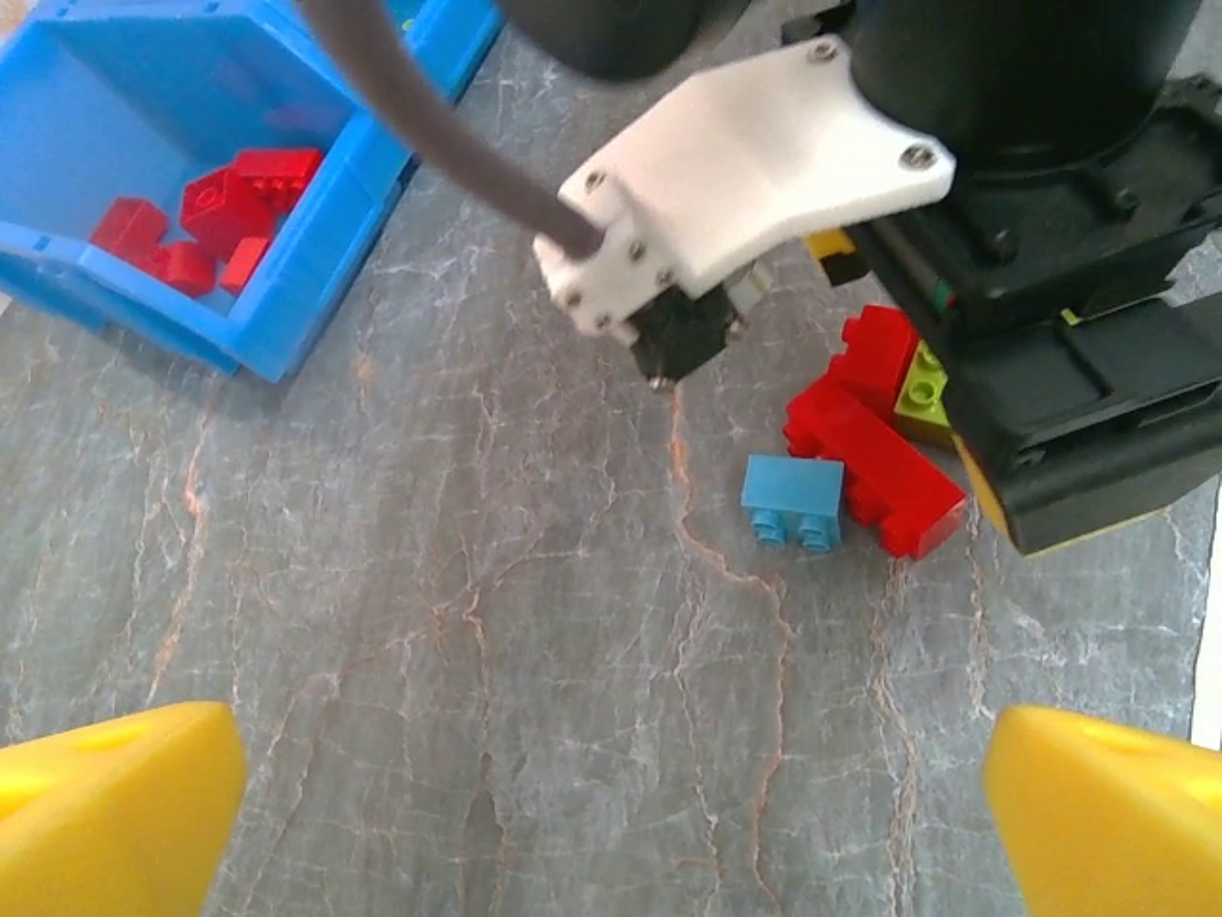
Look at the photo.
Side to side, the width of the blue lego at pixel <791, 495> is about 3cm.
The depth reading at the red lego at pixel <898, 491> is 24cm.
